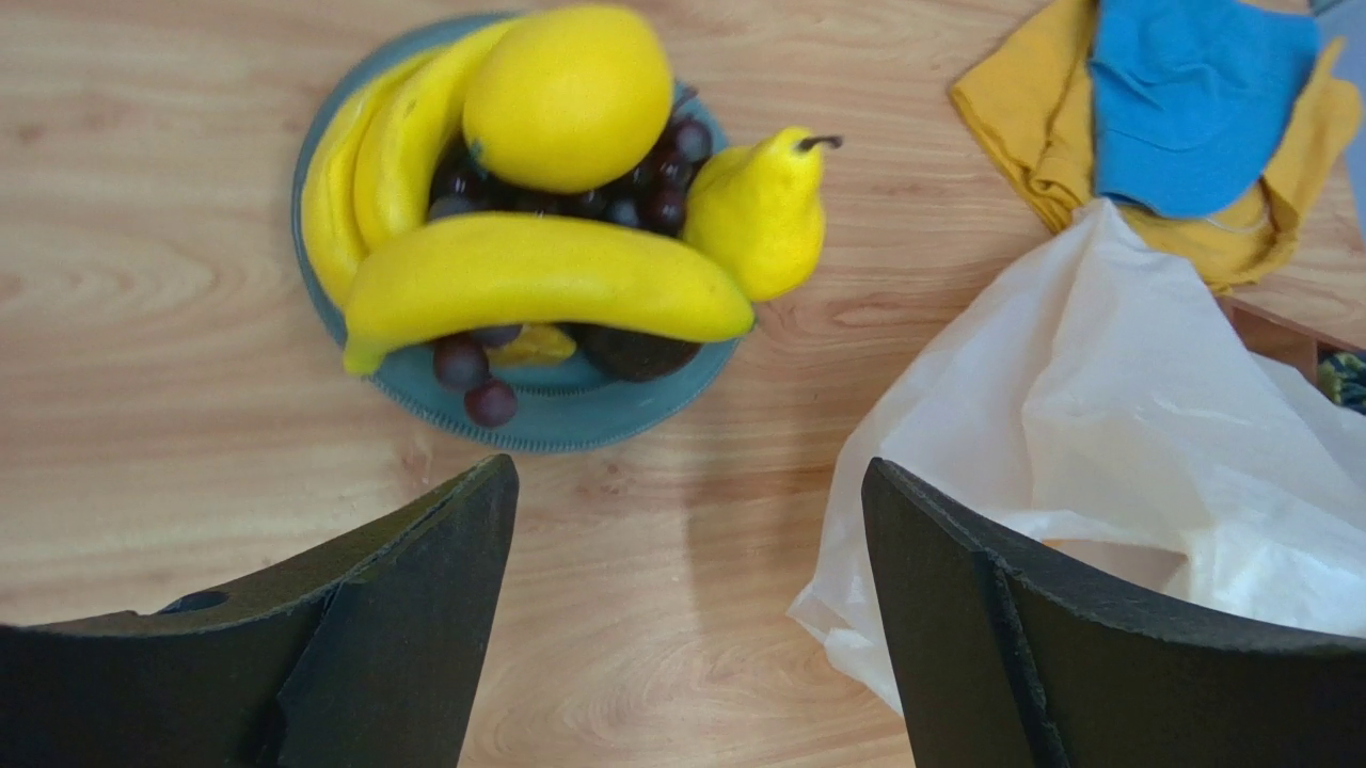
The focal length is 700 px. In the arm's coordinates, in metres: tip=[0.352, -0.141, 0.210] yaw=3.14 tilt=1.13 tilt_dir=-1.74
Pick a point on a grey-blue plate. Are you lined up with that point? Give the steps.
Grey-blue plate: pixel (581, 409)
Where the gripper would land if lowered straight down: (553, 518)
Offset right in the image ≈ 0.008 m
Offset up in the image ≈ 0.051 m
Image right, in the arm's axes = (cos(yaw), sin(yaw)) = (cos(3.14), sin(3.14)) = (-1.000, 0.002)
Image up, in the arm's axes = (-sin(yaw), cos(yaw)) = (-0.002, -1.000)
Move = offset right · image right + offset up · image up = 0.008 · (-1.000, 0.002) + 0.051 · (-0.002, -1.000) = (-0.008, -0.051) m
Goal = tip + move = (0.352, -0.141) + (-0.008, -0.051) = (0.344, -0.192) m
Distance to move = √((-0.008)² + (-0.051)²) = 0.052 m
Lined up (within 0.02 m)? 0.052 ≥ 0.02, so no
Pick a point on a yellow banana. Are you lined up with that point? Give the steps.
Yellow banana: pixel (410, 134)
Where the gripper would land if lowered straight down: (553, 518)
Offset right in the image ≈ -0.073 m
Offset up in the image ≈ 0.137 m
Image right, in the arm's axes = (cos(yaw), sin(yaw)) = (cos(3.14), sin(3.14)) = (-1.000, 0.002)
Image up, in the arm's axes = (-sin(yaw), cos(yaw)) = (-0.002, -1.000)
Move = offset right · image right + offset up · image up = -0.073 · (-1.000, 0.002) + 0.137 · (-0.002, -1.000) = (0.073, -0.137) m
Goal = tip + move = (0.352, -0.141) + (0.073, -0.137) = (0.425, -0.278) m
Distance to move = √(0.073² + (-0.137)²) = 0.155 m
Lined up (within 0.02 m)? 0.155 ≥ 0.02, so no
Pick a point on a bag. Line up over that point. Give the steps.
Bag: pixel (1089, 412)
Where the gripper would land if lowered straight down: (553, 518)
Offset right in the image ≈ 0.232 m
Offset up in the image ≈ 0.049 m
Image right, in the arm's axes = (cos(yaw), sin(yaw)) = (cos(3.14), sin(3.14)) = (-1.000, 0.002)
Image up, in the arm's axes = (-sin(yaw), cos(yaw)) = (-0.002, -1.000)
Move = offset right · image right + offset up · image up = 0.232 · (-1.000, 0.002) + 0.049 · (-0.002, -1.000) = (-0.232, -0.049) m
Goal = tip + move = (0.352, -0.141) + (-0.232, -0.049) = (0.120, -0.190) m
Distance to move = √((-0.232)² + (-0.049)²) = 0.237 m
Lined up before moving (within 0.02 m)? 0.237 ≥ 0.02, so no
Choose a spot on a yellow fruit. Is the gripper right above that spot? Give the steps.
Yellow fruit: pixel (571, 89)
Where the gripper would land if lowered straight down: (553, 518)
Offset right in the image ≈ -0.019 m, ignoring height (the point only appears right of the landing spot because of the viewpoint)
Offset up in the image ≈ 0.145 m
Image right, in the arm's axes = (cos(yaw), sin(yaw)) = (cos(3.14), sin(3.14)) = (-1.000, 0.002)
Image up, in the arm's axes = (-sin(yaw), cos(yaw)) = (-0.002, -1.000)
Move = offset right · image right + offset up · image up = -0.019 · (-1.000, 0.002) + 0.145 · (-0.002, -1.000) = (0.019, -0.145) m
Goal = tip + move = (0.352, -0.141) + (0.019, -0.145) = (0.371, -0.286) m
Distance to move = √(0.019² + (-0.145)²) = 0.146 m
Lined up (within 0.02 m)? 0.146 ≥ 0.02, so no
